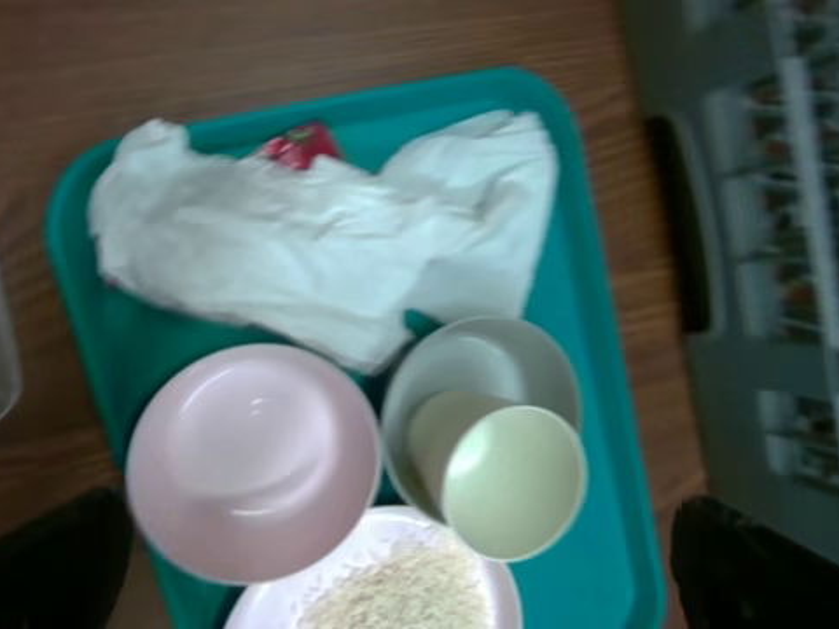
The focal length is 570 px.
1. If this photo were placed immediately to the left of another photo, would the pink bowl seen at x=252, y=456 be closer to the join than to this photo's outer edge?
no
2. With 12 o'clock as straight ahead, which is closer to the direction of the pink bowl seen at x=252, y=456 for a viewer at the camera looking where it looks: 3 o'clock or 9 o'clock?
9 o'clock
